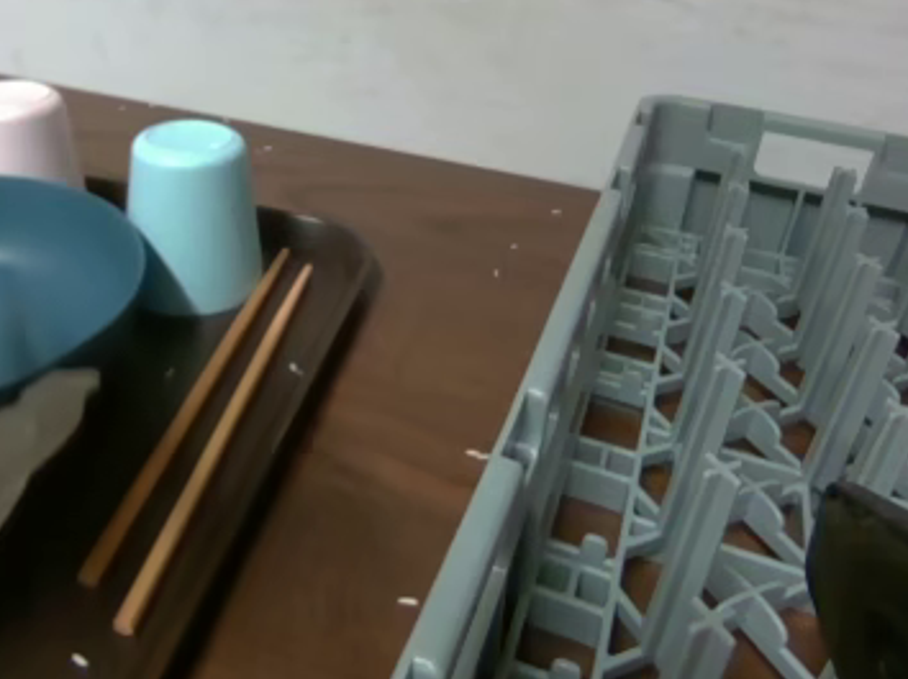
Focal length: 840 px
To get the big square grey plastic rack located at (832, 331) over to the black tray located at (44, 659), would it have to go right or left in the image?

Left

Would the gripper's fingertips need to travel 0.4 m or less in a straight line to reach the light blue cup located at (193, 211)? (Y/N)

Y

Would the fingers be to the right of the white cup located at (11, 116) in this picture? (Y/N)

Y

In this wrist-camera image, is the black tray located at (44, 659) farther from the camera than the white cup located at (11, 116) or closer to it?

Closer

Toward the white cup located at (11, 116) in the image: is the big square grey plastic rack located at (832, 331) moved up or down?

Up

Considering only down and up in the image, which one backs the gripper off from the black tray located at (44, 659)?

Up

